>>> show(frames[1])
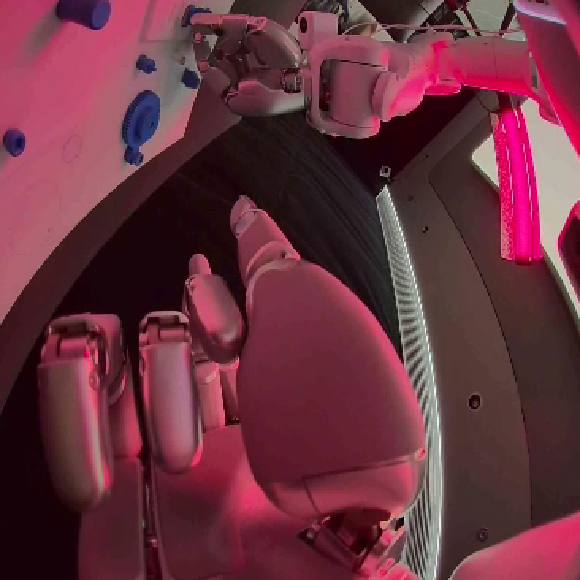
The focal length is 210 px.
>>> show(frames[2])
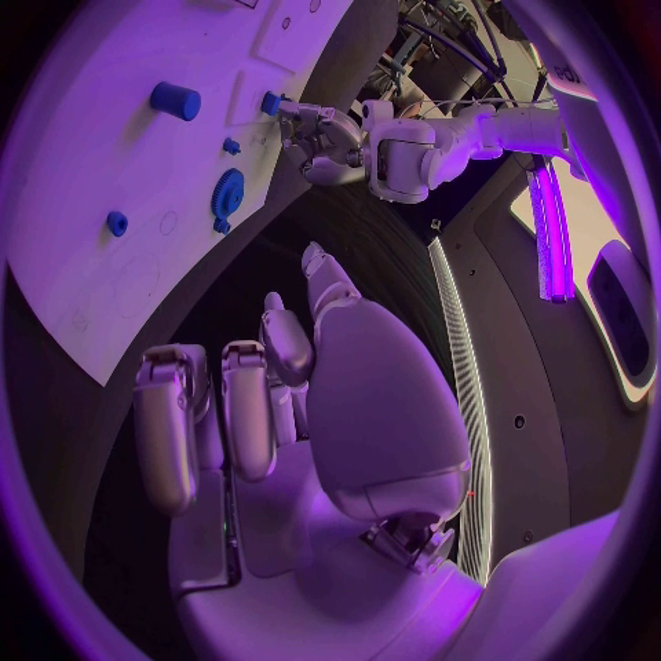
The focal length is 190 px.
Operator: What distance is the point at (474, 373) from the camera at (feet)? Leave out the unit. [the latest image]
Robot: 4.1
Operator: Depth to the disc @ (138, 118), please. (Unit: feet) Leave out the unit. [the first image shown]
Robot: 0.6
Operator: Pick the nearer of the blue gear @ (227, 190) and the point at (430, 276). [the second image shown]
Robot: blue gear @ (227, 190)
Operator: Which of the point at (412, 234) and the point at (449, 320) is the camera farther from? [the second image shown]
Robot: point at (412, 234)
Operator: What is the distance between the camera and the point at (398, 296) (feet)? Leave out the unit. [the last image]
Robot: 4.2
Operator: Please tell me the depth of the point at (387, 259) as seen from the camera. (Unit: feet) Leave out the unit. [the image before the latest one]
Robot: 6.8
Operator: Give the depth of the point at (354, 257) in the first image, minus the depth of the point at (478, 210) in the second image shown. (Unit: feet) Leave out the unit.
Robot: -1.1
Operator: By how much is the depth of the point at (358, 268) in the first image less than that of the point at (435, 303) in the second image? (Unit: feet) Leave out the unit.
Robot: 0.9
